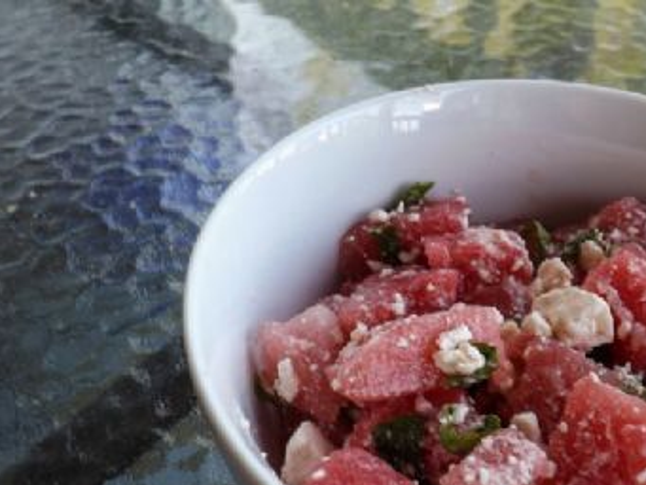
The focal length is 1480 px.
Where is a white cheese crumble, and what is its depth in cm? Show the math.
Position in the image: (576, 317)
Edges: (535, 298), (612, 334)
Size in pixels = √((612 − 535)² + (334 − 298)²) = 85 px
Actual size ≈ 1.8 cm
Distance from the camera = focal length × actual size ÷ size in pixels = 1480 × 1.8 ÷ 85 = 31.3 cm
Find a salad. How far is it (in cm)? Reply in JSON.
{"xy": [565, 415], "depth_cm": 28.5}
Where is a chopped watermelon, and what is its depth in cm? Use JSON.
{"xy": [610, 467], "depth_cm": 27.8}
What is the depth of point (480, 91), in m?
0.358
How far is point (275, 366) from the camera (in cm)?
30.8
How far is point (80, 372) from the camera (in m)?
0.359
